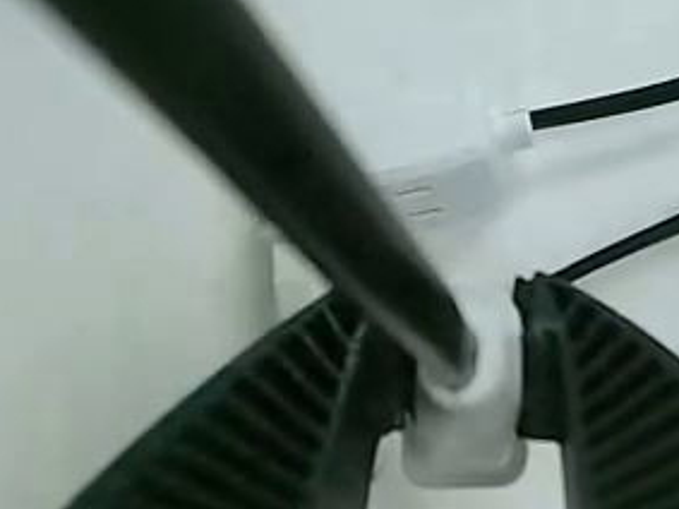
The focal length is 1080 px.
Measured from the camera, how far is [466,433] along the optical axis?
0.123m

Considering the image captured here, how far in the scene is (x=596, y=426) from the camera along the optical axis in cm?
10.4

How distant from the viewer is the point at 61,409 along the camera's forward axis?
0.805 ft

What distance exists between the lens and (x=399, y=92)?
0.765ft

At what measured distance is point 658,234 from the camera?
0.679 feet

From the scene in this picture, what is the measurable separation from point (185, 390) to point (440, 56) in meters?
0.091

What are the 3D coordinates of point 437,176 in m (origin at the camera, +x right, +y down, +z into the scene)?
(0.019, -0.015, 0.215)

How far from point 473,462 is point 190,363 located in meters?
0.120

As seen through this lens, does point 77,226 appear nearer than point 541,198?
No

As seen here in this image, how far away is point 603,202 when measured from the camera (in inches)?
8.60

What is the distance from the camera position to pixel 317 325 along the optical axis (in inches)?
4.88

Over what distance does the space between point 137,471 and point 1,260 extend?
7.02 inches

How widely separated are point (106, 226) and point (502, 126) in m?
0.099

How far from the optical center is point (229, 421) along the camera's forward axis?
107 millimetres

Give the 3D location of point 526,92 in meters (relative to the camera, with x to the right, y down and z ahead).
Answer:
(0.041, -0.036, 0.235)

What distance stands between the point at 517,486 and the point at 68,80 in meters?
0.154

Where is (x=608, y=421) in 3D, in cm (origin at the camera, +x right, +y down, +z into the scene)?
(2.6, 1.6, 10.4)

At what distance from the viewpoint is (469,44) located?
0.804 ft
